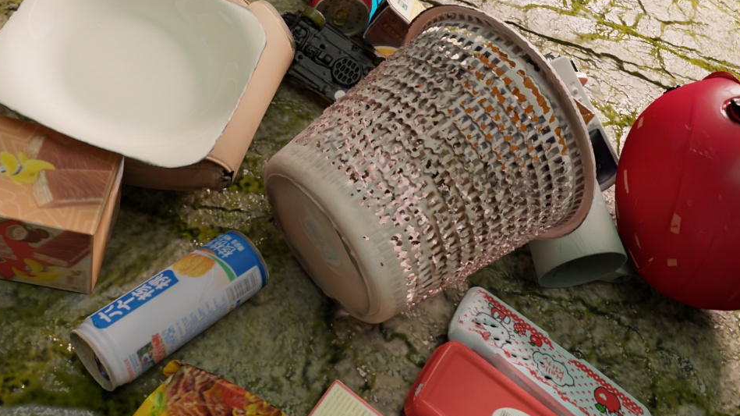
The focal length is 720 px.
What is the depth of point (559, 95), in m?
0.714
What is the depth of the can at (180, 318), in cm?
51.8
